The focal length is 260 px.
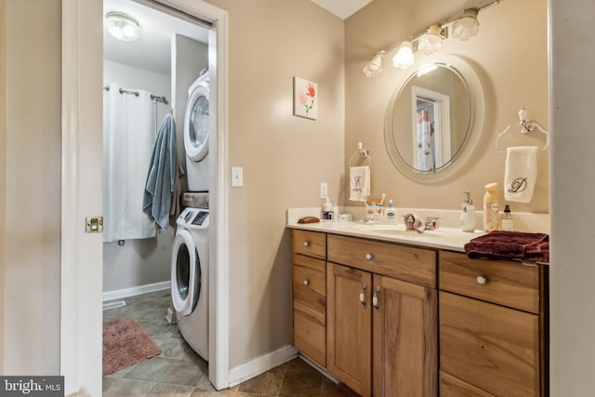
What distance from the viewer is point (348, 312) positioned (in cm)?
133

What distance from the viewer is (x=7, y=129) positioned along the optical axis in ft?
3.13

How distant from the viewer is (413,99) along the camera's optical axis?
166 cm

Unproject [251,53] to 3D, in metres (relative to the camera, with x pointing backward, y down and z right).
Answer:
(-1.58, -0.88, -0.28)

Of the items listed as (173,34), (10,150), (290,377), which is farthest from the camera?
(173,34)

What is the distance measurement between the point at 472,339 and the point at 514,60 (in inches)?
50.4

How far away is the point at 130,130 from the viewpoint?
9.17 feet

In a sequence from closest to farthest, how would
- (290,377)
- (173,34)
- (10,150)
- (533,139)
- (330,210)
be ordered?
(10,150) < (533,139) < (290,377) < (330,210) < (173,34)

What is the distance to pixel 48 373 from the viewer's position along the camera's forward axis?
1033 mm

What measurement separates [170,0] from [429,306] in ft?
6.00

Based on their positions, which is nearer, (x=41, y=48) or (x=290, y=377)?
(x=41, y=48)

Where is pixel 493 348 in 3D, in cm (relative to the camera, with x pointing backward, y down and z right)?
(-85, 49, 64)

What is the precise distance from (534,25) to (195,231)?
2.12 m

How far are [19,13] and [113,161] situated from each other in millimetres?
1961

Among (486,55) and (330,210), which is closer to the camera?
(486,55)

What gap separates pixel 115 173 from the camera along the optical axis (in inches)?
107

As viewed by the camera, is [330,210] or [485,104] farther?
[330,210]

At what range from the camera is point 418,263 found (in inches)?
41.3

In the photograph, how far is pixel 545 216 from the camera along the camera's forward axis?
3.74ft

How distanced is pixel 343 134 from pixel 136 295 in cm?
278

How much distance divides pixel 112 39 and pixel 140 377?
2.80 m

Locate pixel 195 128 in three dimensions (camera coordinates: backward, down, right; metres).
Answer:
(-2.10, -0.57, -0.83)

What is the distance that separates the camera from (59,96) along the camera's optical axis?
1.04 meters
